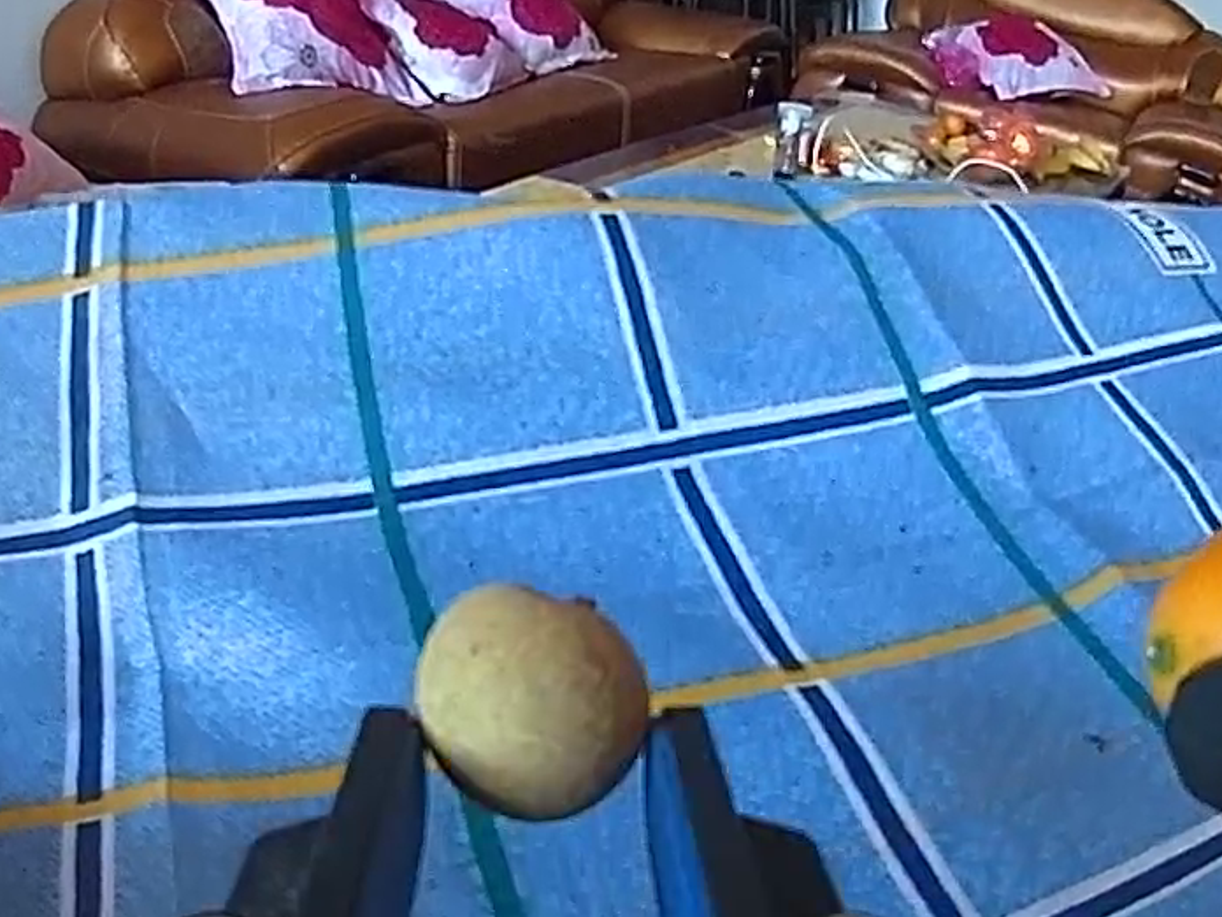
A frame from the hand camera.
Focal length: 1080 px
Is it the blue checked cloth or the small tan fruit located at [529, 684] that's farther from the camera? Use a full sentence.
Between the blue checked cloth and the small tan fruit located at [529, 684], the one lying at greater depth is the blue checked cloth.

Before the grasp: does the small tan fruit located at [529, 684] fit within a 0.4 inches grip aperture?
no

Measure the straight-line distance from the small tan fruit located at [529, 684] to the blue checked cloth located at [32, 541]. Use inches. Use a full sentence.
A string stretched from the small tan fruit located at [529, 684] to the blue checked cloth located at [32, 541] would measure 7.2 inches.

